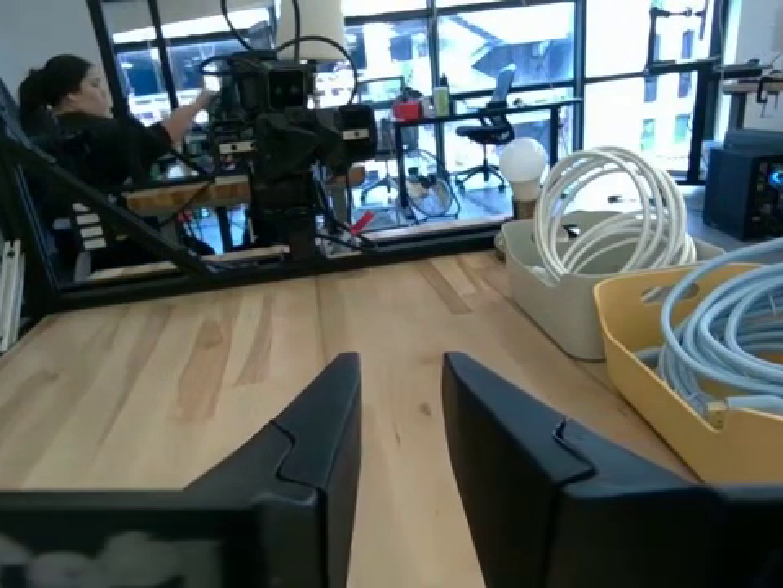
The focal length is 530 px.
### If the end effector wanted to touch the yellow bin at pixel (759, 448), how should it shift along each of its own axes (millimeters)?
right: 183 / down: 104 / forward: 118

